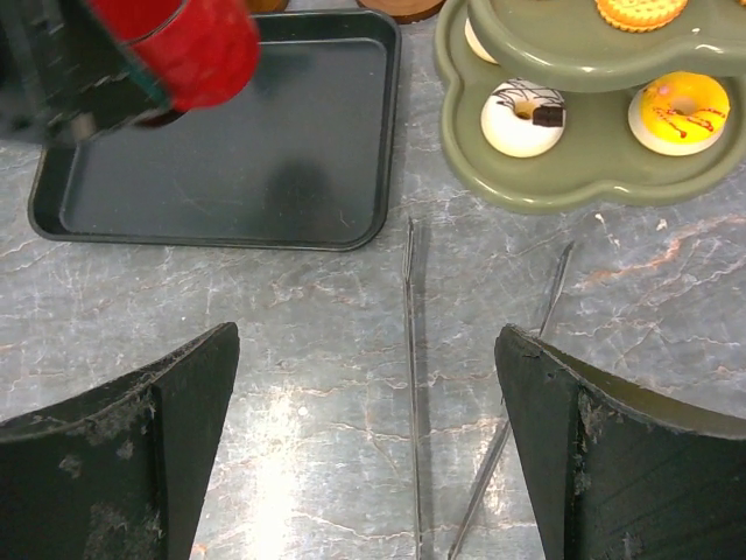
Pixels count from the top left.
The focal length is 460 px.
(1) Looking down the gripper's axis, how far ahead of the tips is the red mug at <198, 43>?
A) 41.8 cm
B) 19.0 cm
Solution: B
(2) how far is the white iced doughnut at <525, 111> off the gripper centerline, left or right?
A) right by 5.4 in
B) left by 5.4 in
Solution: A
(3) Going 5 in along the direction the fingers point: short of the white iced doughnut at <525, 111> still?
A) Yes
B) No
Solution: A
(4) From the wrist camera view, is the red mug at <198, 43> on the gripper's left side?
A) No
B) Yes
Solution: B
